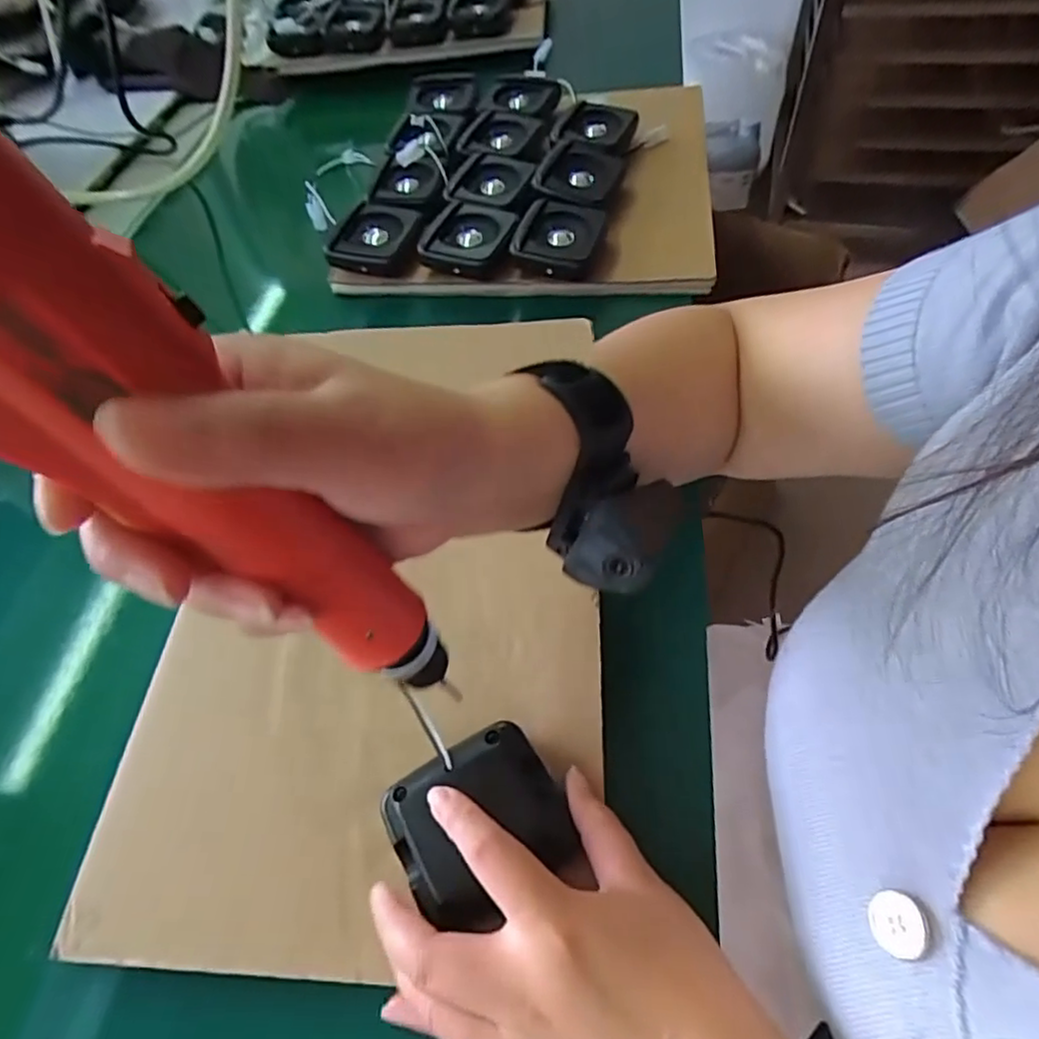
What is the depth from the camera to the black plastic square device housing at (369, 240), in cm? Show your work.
Edges: (326, 245), (412, 262)
Actual size across the line of sight ≈ 7.3 cm
Apparent size = √((412 − 326)² + (262 − 245)²) = 88 px
Focal length ≈ 620 px
Distance from the camera = focal length × actual size / apparent size = 620 × 7.3 / 88 = 51.4 cm
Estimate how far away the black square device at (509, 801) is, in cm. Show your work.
Edges: (409, 889), (563, 789)
Actual size across the line of sight ≈ 8.0 cm
Apparent size = √((563 − 409)² + (889 − 789)²) = 184 px
Distance from the camera = focal length × actual size / apparent size = 620 × 8.0 / 184 = 27.0 cm
